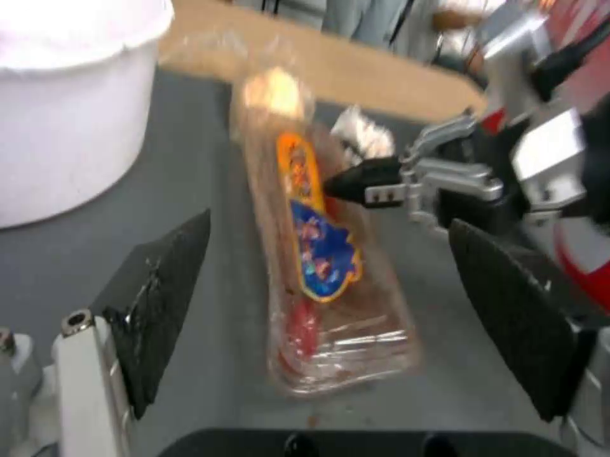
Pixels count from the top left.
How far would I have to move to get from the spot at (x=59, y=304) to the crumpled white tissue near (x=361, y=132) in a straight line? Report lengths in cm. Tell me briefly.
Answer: Going straight from the spot at (x=59, y=304) to the crumpled white tissue near (x=361, y=132) covers 31.6 cm.
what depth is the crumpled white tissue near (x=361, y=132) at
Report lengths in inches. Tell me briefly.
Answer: The camera is separated from the crumpled white tissue near (x=361, y=132) by 14.9 in.
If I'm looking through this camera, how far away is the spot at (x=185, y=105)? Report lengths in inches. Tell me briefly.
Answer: The spot at (x=185, y=105) lies at roughly 13.0 in from the camera.
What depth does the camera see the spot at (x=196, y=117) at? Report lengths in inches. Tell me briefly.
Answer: Along the camera's viewing axis, the spot at (x=196, y=117) is 12.7 in out.
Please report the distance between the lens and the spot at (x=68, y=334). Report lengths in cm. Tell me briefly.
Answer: The spot at (x=68, y=334) appears at a camera distance of 7.0 cm.
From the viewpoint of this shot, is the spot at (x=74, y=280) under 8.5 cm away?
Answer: No
